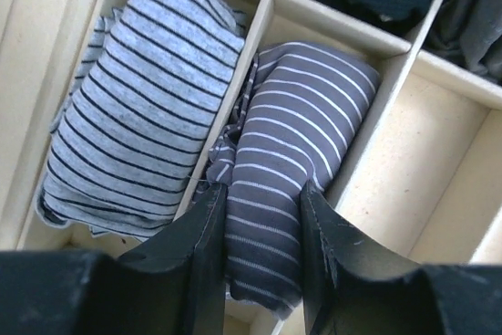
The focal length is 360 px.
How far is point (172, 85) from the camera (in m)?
0.123
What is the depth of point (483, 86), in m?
0.130
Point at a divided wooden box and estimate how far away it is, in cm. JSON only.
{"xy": [440, 162], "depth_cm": 17.6}
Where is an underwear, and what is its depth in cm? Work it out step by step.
Location: (299, 145)
Opposite edges: (229, 294), (320, 46)
Span in the image = √((320 - 229)² + (294 - 46)²) = 264 px
Actual span ≈ 10.0 cm
Distance from the camera = focal length × actual span / span in the image = 360 × 10.0 / 264 = 13.6 cm
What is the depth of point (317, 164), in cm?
13.3
